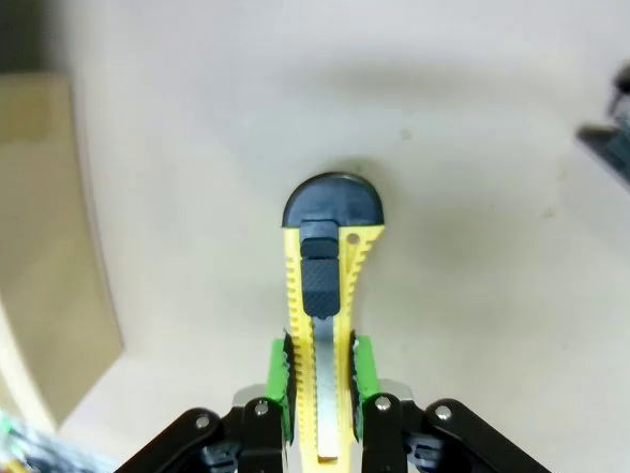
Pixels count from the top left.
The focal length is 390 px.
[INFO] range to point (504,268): 18.2 centimeters
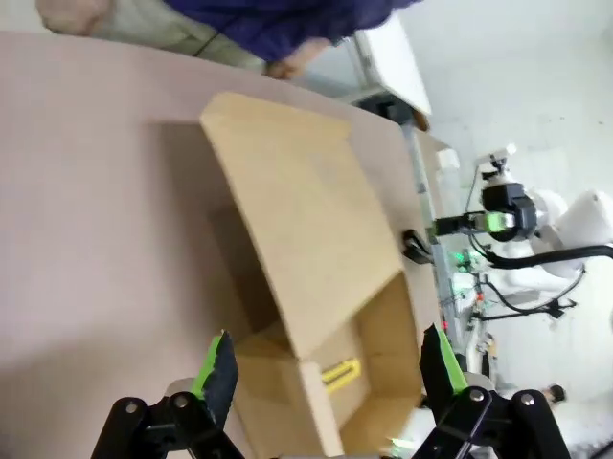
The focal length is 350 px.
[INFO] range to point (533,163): 257.4 centimeters
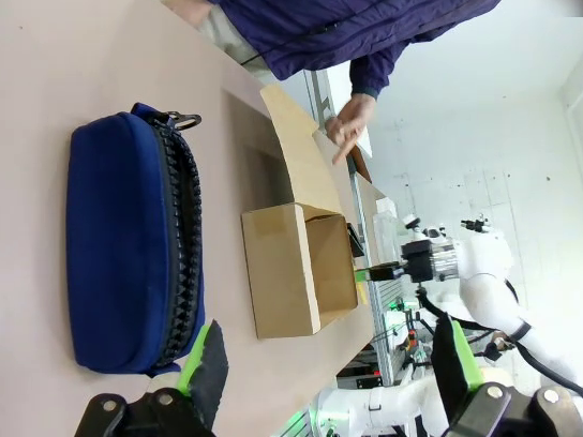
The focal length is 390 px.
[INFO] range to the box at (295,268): 52.0 centimeters
